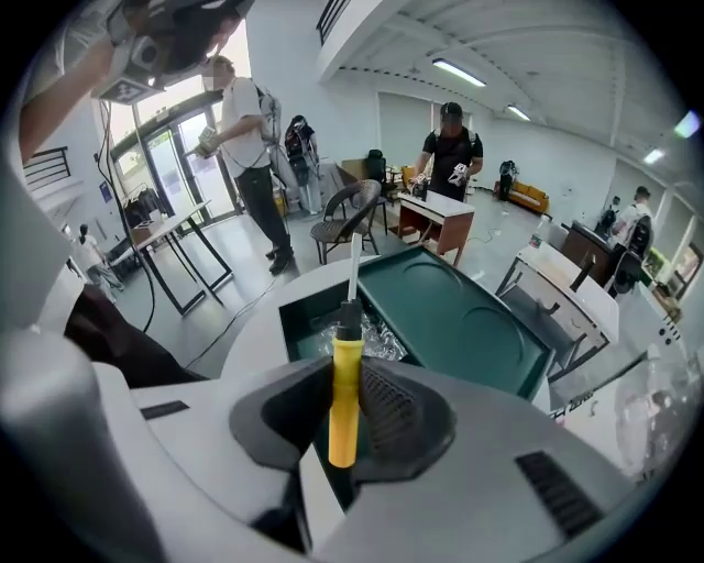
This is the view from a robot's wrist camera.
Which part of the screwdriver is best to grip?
Its yellow handle, not the metal shaft
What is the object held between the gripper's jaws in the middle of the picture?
A screwdriver
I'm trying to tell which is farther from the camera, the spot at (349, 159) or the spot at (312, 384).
Farther: the spot at (349, 159)
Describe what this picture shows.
A fisheye view of a gripper holding a yellow-handled screwdriver above a dark green box on a white table, in a bright room with several people, tables and chairs.
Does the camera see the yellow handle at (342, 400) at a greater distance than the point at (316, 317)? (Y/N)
N.
